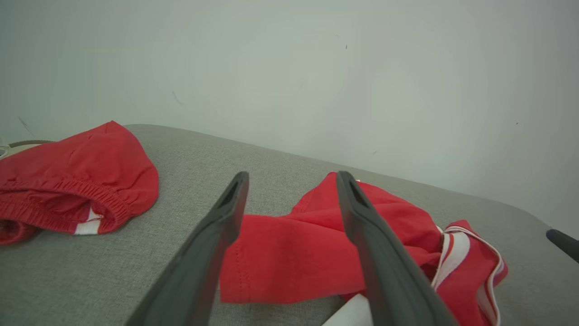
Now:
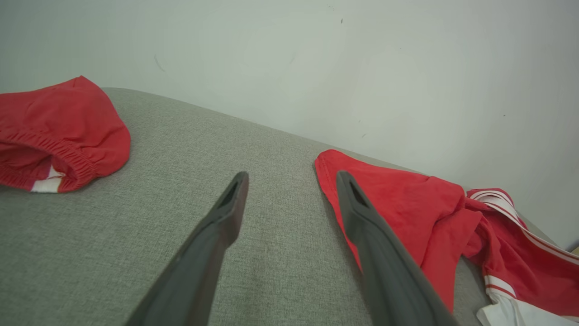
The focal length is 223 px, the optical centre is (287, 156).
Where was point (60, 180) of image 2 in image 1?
[99, 222]
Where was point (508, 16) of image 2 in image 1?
[511, 27]
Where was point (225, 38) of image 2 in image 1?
[237, 70]
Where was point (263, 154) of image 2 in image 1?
[280, 182]
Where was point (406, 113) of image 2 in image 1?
[417, 128]
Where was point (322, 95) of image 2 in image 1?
[332, 116]
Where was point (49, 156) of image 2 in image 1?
[89, 201]
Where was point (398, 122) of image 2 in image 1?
[410, 137]
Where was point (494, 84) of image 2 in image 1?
[503, 94]
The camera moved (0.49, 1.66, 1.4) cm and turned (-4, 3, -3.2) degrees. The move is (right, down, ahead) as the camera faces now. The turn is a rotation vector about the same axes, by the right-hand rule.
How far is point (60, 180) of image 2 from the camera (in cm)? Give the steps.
Match in image 1: (99, 222)
Lens distortion: too large to triangulate
Estimated depth ~ 17.4 cm
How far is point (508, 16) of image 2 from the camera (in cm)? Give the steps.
Match in image 1: (511, 27)
Lens distortion: too large to triangulate
Estimated depth ~ 48.3 cm
